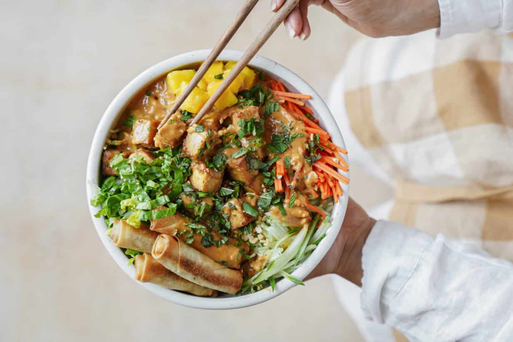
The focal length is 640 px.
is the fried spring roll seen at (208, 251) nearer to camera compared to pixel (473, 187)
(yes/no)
Yes.

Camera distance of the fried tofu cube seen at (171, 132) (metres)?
0.492

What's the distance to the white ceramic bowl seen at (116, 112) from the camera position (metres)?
0.499

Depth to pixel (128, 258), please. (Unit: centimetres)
49.5

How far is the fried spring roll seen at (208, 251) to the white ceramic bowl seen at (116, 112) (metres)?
0.129

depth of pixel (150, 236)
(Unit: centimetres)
48.5

